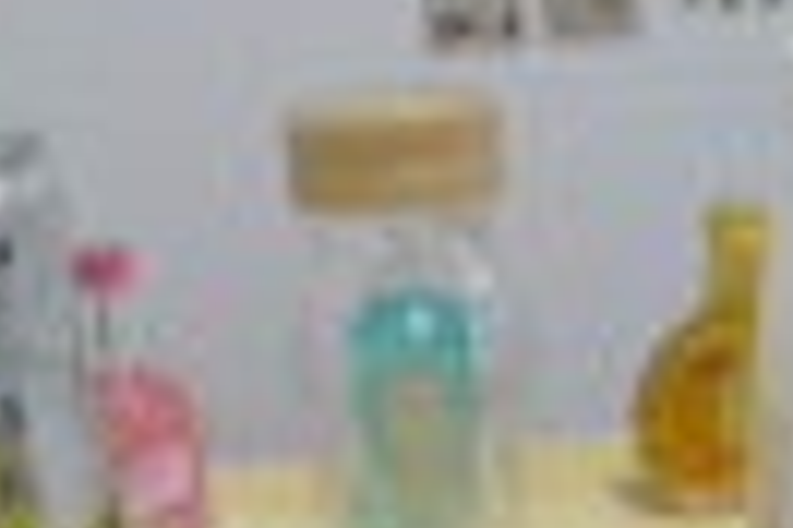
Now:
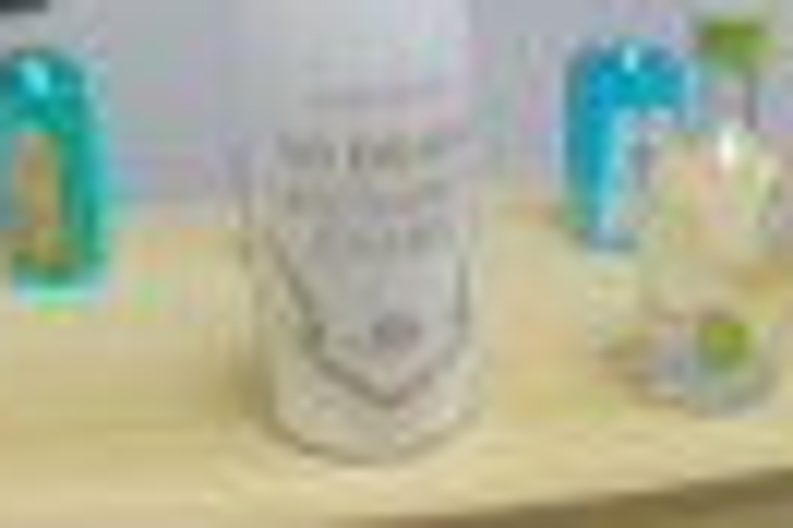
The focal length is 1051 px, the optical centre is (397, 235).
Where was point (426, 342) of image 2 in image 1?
out of view
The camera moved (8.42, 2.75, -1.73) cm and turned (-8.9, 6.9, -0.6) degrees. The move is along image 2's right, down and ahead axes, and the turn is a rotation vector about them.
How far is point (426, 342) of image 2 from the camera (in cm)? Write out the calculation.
In image 1: out of view, so can't triangulate
Depth by eye ≈ 23.4 cm
